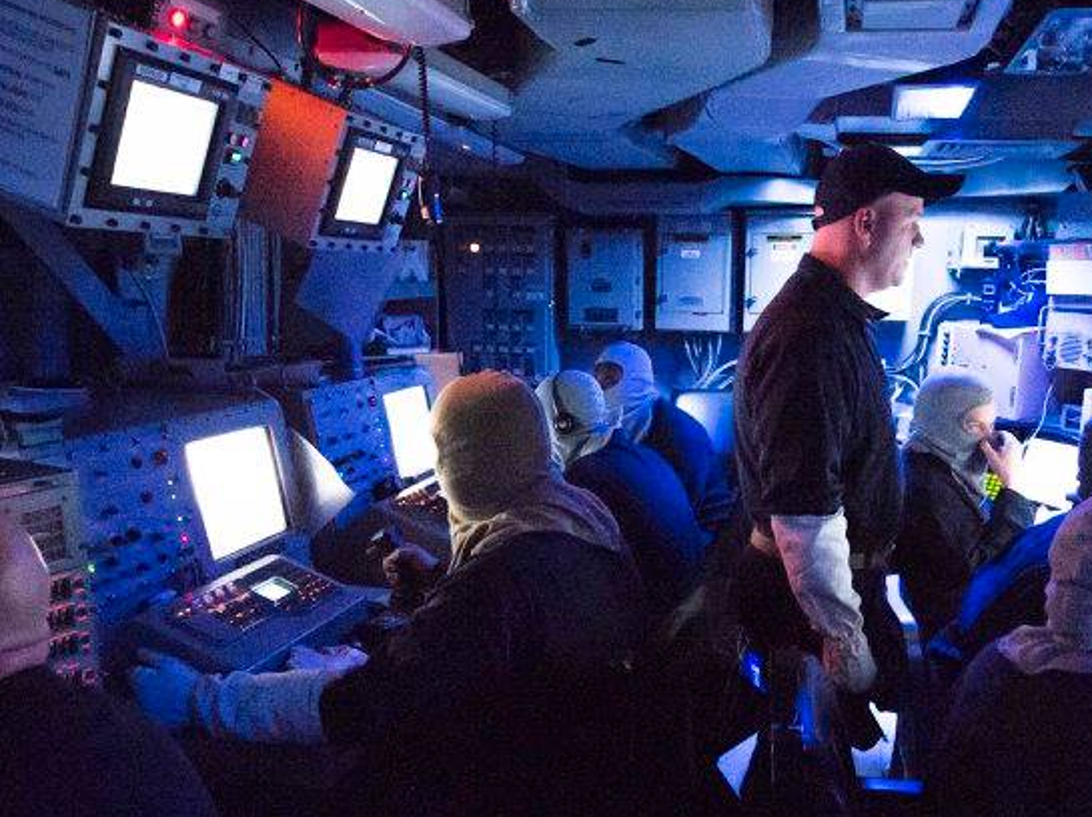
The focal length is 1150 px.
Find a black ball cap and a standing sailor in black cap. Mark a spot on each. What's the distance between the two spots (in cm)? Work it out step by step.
Black ball cap: at (872, 181), depth ≈ 187.4 cm
Standing sailor in black cap: at (830, 427), depth ≈ 181.0 cm
Gap in the image plane ≈ 41.6 cm
Depth gap = 187.4 - 181.0 = 6.4 cm
Distance = √(gap in the image plane² + depth gap²) = √(41.6² + 6.4²) = 42.1 cm
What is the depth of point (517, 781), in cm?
152.1
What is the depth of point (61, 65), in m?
1.70
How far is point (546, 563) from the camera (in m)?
1.58
